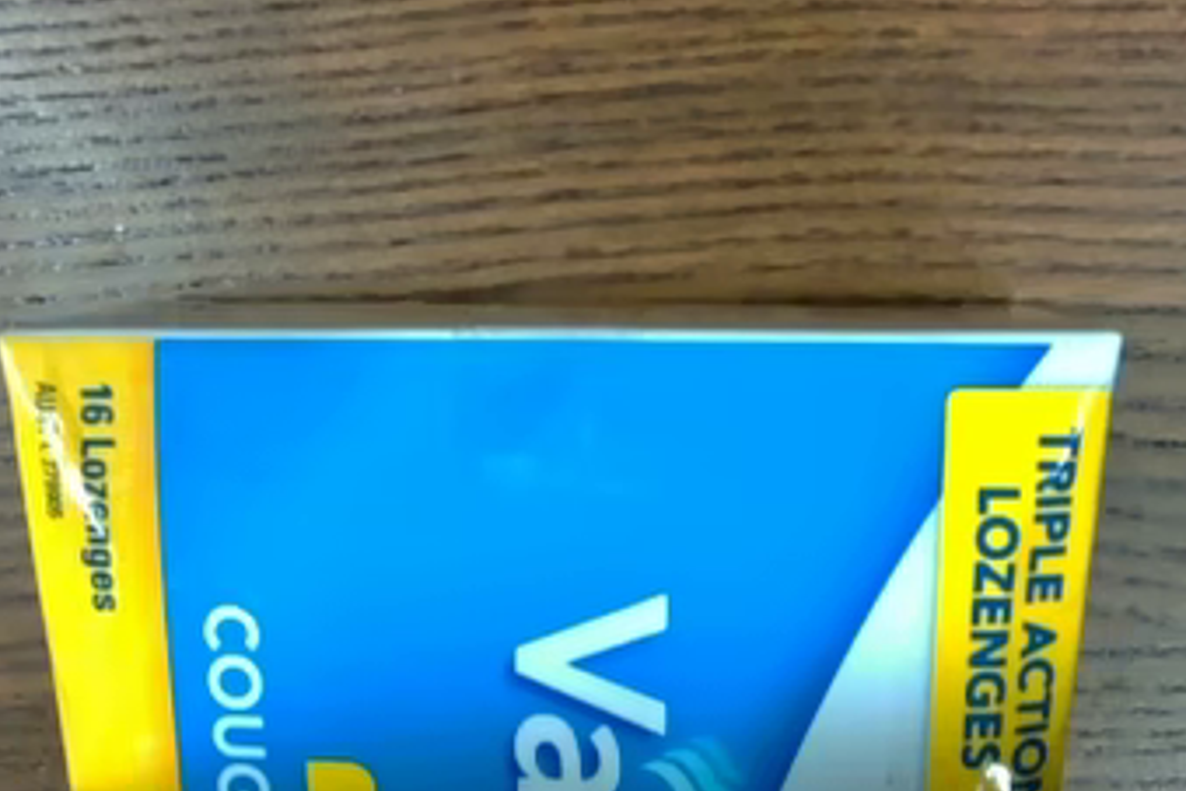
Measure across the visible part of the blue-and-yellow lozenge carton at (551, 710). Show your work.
Real size ≈ 7.6 cm
Endpoints: (64, 710), (1072, 710)
Size in pixels = 1072 − 64 = 1008 px
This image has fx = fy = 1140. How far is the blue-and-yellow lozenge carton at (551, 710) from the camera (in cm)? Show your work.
Distance from the camera = focal length × real size ÷ size in pixels = 1140 × 7.6 ÷ 1008 = 8.6 cm
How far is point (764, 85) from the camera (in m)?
0.100
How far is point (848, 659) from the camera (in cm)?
8.0
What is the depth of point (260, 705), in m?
0.085
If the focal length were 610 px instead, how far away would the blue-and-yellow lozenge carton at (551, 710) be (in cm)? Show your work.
Distance from the camera = focal length × real size ÷ size in pixels = 610 × 7.6 ÷ 1008 = 4.6 cm
